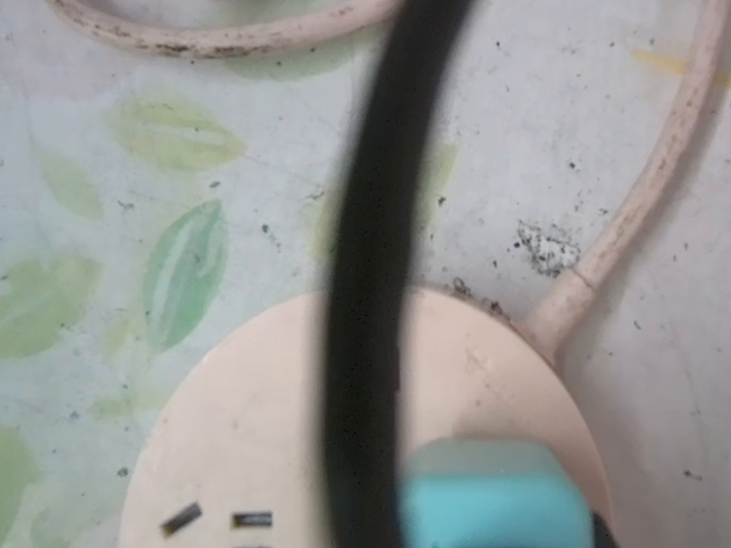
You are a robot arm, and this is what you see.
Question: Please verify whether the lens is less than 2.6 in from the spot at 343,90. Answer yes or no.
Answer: No

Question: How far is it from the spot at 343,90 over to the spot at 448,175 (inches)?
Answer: I'd say 1.4 in.

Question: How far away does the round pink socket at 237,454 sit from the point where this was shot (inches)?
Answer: Maybe 5.0 in.

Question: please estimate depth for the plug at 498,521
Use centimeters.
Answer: The depth is 8.0 cm.

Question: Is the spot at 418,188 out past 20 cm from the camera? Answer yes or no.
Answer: No

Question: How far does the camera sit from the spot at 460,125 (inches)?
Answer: The depth is 6.1 in.

